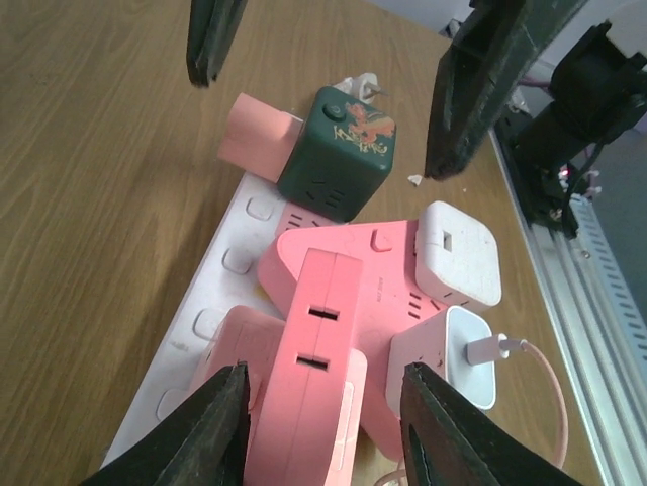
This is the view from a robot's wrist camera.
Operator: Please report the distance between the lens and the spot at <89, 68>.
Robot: approximately 30.1 cm
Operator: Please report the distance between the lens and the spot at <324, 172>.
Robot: approximately 23.2 cm
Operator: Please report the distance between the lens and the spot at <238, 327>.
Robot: approximately 14.4 cm
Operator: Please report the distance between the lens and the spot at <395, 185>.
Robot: approximately 36.5 cm
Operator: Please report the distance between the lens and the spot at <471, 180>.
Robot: approximately 41.6 cm
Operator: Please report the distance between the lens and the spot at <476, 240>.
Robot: approximately 25.2 cm
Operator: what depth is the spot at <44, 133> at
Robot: approximately 25.8 cm
